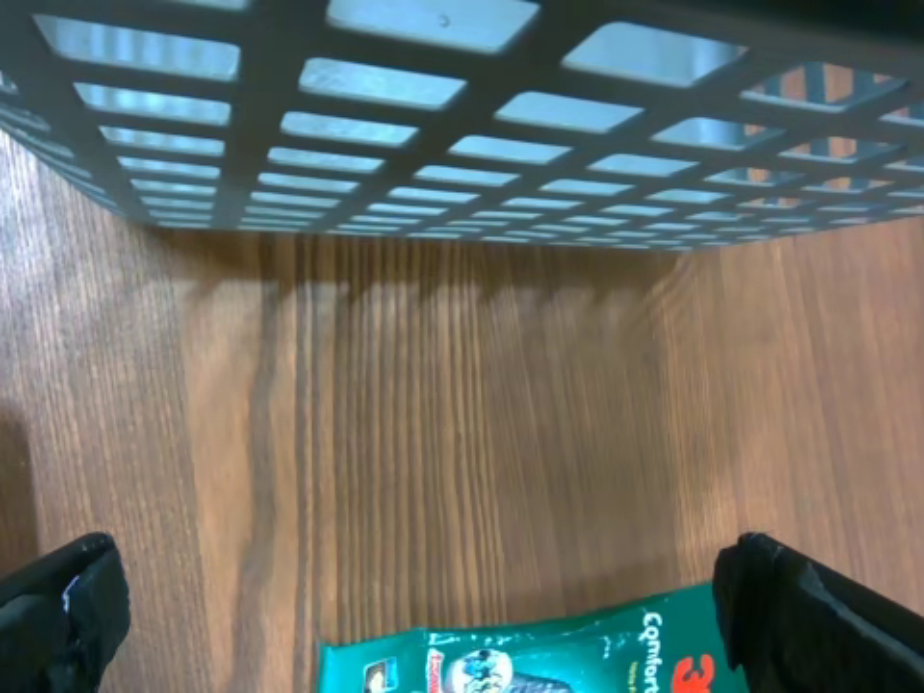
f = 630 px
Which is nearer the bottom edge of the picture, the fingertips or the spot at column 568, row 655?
the spot at column 568, row 655
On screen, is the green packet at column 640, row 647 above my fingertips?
no
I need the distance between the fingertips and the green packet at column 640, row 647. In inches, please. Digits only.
12.0
